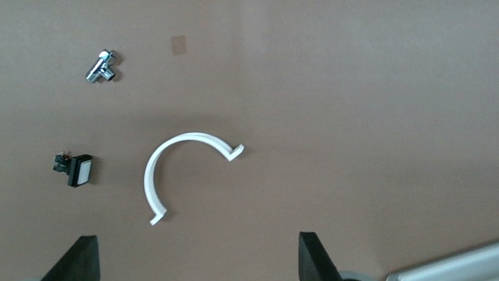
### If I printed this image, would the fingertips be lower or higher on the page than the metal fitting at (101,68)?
Lower.

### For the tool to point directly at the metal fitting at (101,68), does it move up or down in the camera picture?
Up.

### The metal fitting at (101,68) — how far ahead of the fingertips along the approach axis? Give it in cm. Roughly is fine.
39 cm.

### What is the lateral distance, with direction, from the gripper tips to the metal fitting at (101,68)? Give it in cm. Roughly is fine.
18 cm left.

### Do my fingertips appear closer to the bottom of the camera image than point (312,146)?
Yes.

